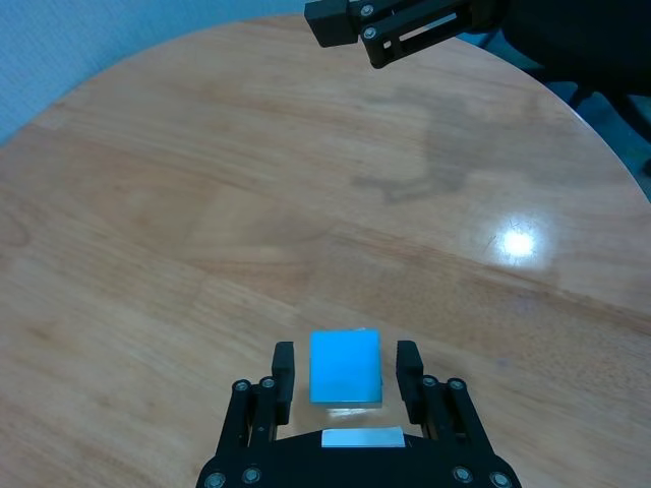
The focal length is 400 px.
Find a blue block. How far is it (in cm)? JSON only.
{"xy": [344, 356], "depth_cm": 16.8}
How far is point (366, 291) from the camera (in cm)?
27.8
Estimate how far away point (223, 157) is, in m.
0.351
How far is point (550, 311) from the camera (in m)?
0.255
